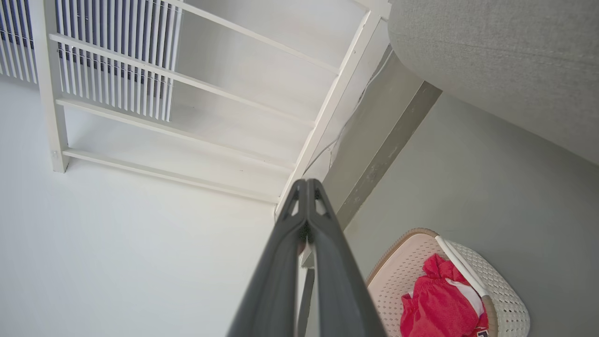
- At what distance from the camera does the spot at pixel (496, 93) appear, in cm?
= 21.3
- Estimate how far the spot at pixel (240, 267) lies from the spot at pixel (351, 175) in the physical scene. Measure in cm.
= 58.2
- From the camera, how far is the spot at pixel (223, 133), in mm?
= 984
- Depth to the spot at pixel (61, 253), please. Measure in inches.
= 28.4
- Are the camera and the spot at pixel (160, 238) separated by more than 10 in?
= Yes
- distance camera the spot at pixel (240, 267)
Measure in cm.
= 92.6
